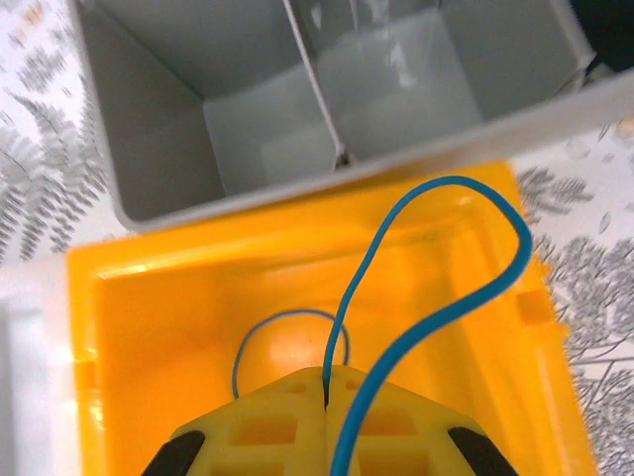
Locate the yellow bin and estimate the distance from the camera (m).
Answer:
(119, 327), 0.109 m

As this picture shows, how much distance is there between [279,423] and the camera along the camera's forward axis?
0.07 m

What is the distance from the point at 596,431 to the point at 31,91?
318 millimetres

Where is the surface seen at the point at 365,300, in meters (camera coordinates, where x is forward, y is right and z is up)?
(0.165, 0.019, -0.027)

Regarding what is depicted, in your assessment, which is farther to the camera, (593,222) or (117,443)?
(593,222)

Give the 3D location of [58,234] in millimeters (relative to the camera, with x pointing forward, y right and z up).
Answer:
(201, -137, 2)

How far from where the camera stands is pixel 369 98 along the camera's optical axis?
175mm

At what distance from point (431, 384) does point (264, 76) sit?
0.16 m

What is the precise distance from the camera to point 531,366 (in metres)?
0.09

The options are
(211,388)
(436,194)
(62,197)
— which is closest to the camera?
(436,194)

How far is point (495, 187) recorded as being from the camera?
0.292 ft

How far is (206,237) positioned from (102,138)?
0.144ft

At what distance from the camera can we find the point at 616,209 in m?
0.15

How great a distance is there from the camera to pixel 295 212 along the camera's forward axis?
0.312ft

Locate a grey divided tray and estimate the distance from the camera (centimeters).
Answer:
(248, 139), 18.4 centimeters

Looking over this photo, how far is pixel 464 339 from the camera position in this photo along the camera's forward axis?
14.9cm

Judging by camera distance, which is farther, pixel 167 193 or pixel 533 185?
pixel 533 185

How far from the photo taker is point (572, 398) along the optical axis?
0.08 meters

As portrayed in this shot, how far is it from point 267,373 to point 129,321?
0.243 ft
